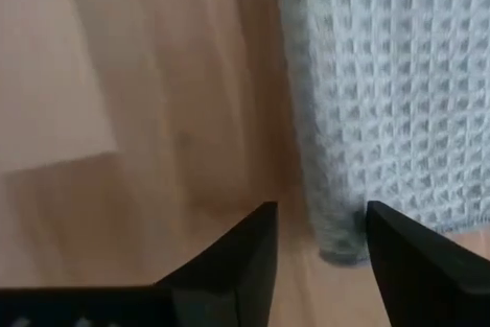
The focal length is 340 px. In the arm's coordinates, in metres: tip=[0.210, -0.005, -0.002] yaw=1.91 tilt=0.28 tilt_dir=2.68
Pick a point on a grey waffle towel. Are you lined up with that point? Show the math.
Grey waffle towel: pixel (457, 62)
Going straight down, the gripper lands at: (322, 211)
Gap right in the picture ~ 0.048 m
Gap up in the picture ~ 0.050 m
Picture right, in the arm's axes = (cos(yaw), sin(yaw)) = (cos(1.91), sin(1.91)) = (-0.333, 0.943)
Picture up, in the arm's axes = (-sin(yaw), cos(yaw)) = (-0.943, -0.333)
Move = gap right * picture right + gap up * picture up = 0.048 * (-0.333, 0.943) + 0.050 * (-0.943, -0.333) = (-0.063, 0.029) m
New position = tip + move = (0.210, -0.005) + (-0.063, 0.029) = (0.147, 0.024) m
Distance to move = sqrt((-0.063)**2 + 0.029**2) = 0.069 m
Lined up (within 0.02 m)? 0.069 >= 0.02, so no
